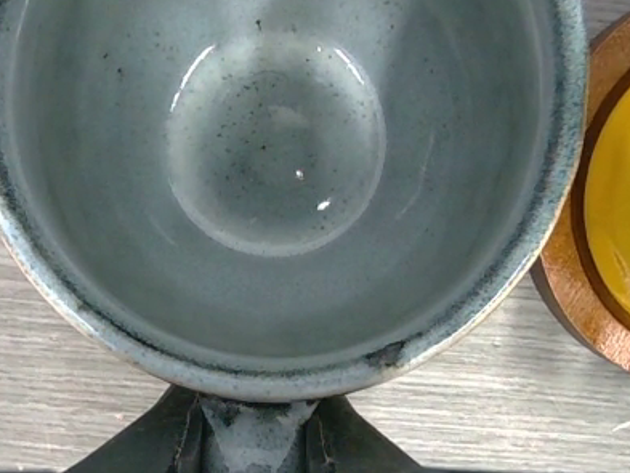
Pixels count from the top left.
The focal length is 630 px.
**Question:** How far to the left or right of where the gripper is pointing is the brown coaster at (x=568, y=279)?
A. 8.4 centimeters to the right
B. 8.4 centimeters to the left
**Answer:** A

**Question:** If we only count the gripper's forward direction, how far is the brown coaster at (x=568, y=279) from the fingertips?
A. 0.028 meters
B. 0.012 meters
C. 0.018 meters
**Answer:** A

